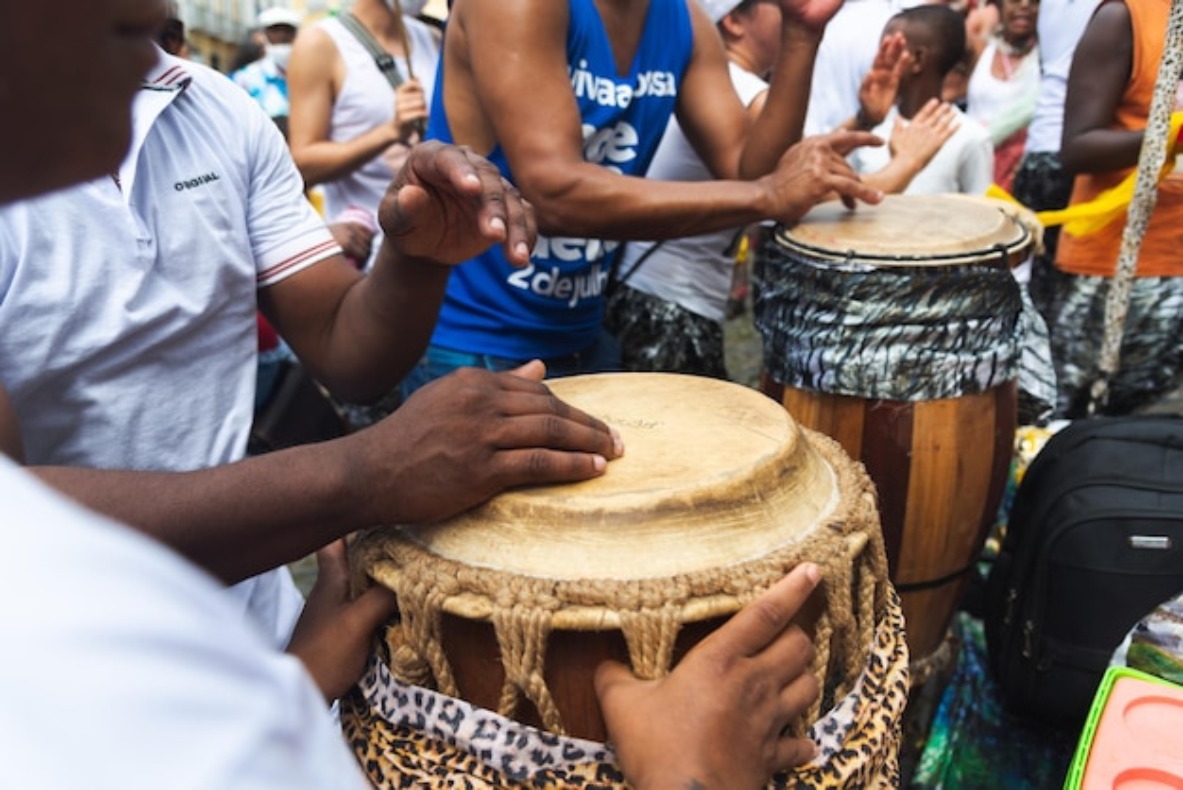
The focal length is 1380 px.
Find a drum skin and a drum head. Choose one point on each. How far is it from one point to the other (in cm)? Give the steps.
Drum skin: pixel (635, 556), depth ≈ 99.9 cm
Drum head: pixel (654, 490), depth ≈ 102.1 cm
Difference across the image ≈ 4.9 cm
Depth difference = 102.1 - 99.9 = 2.2 cm
Distance = √(difference across the image² + depth difference²) = √(4.9² + 2.2²) = 5.4 cm
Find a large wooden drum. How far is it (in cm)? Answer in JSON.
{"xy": [904, 371], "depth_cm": 155.0}
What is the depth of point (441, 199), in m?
1.231
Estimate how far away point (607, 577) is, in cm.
99.0
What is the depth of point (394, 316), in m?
1.326
